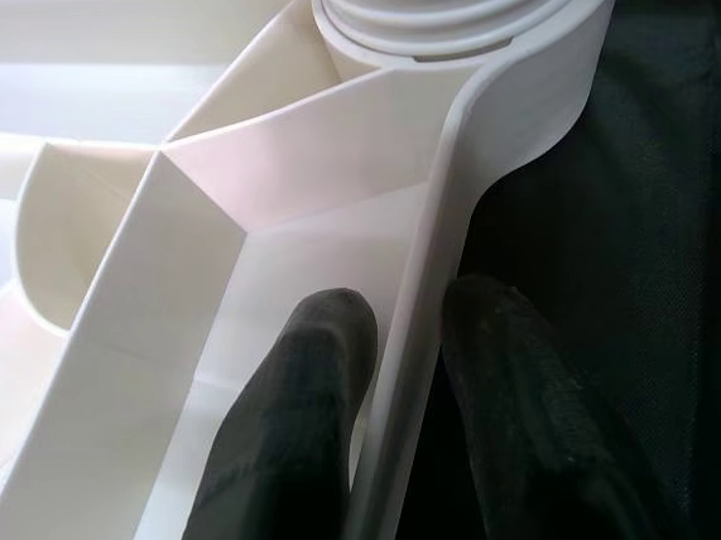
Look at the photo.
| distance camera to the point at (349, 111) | 4.6 in |
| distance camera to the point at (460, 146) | 3.9 in |
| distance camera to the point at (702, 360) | 4.2 in |
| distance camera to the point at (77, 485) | 4.4 in |
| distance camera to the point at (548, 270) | 4.8 in |
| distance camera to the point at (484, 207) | 5.3 in |
